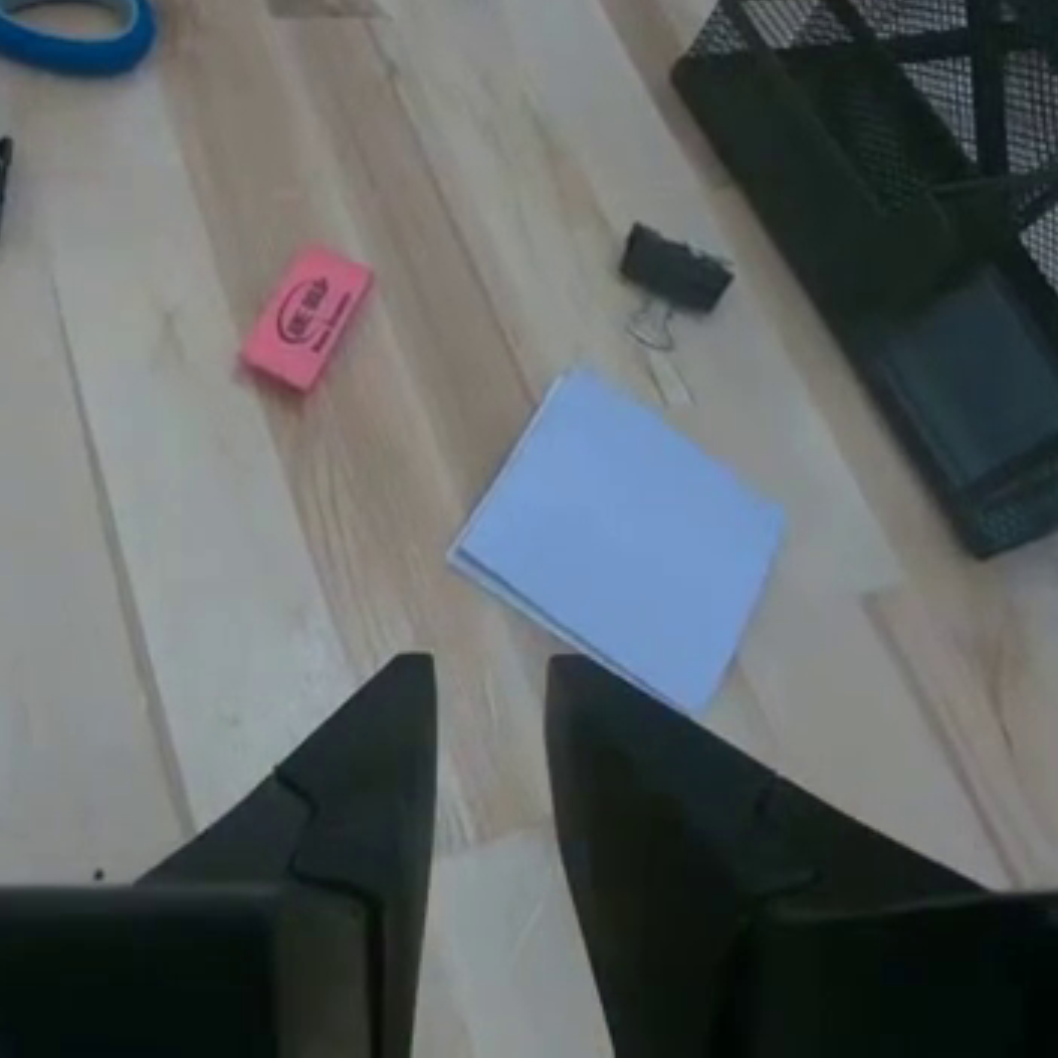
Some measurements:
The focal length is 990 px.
Would the eraser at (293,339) be in the half of this photo touching the neighbouring image if the neighbour went on the right?
=> no
To get the eraser centred in the shot as soon as possible, should the camera turn left or right?
=> left
